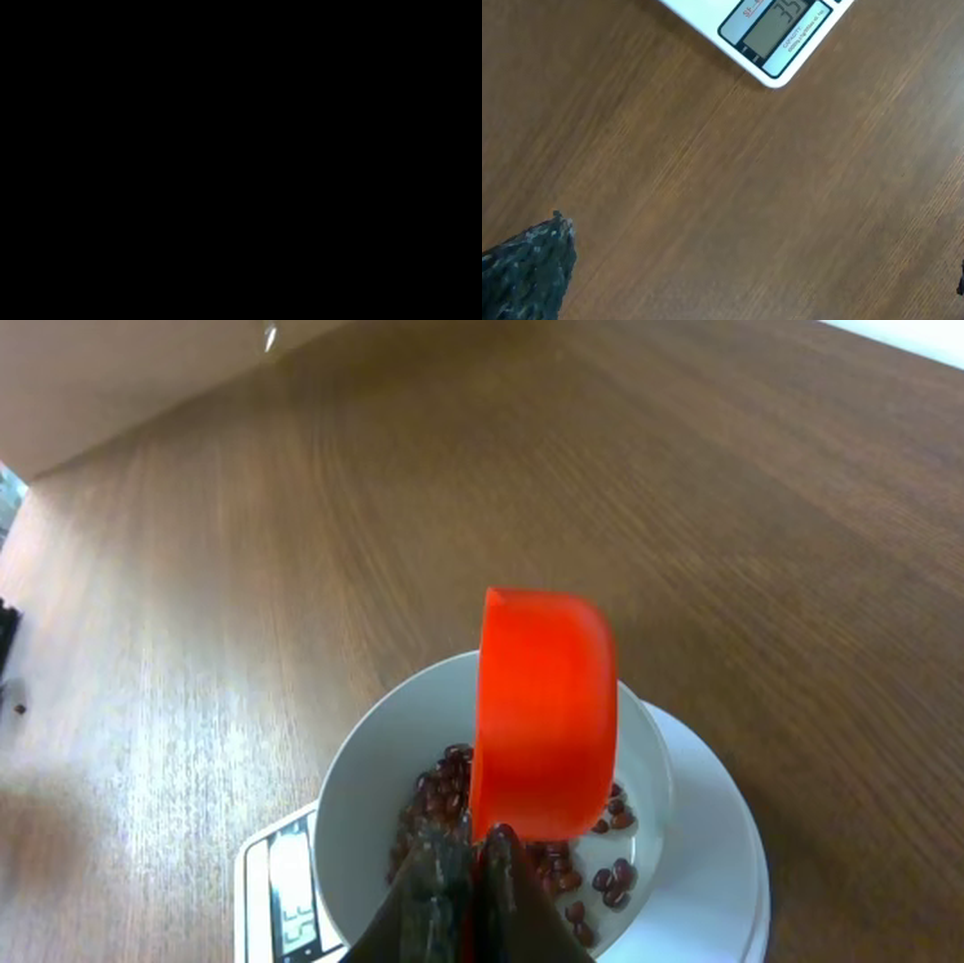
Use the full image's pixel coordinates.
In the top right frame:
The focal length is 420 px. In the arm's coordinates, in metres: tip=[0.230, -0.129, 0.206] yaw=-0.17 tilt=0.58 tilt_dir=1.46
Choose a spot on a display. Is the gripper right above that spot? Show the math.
Display: at (778, 21)
Where the gripper would land: (784, 181)
Offset right in the image ≈ -0.005 m
Offset up in the image ≈ 0.115 m
Image right, in the arm's axes = (cos(yaw), sin(yaw)) = (cos(-0.17), sin(-0.17)) = (0.986, -0.169)
Image up, in the arm's axes = (-sin(yaw), cos(yaw)) = (0.169, 0.986)
Move = offset right × image right + offset up × image up = -0.005 × (0.986, -0.169) + 0.115 × (0.169, 0.986) = (0.015, 0.114) m
Target = tip + move = (0.230, -0.129) + (0.015, 0.114) = (0.245, -0.015) m
Distance to move = √(0.015² + 0.114²) = 0.115 m
Lined up (within 0.02 m)? 0.115 ≥ 0.02, so no
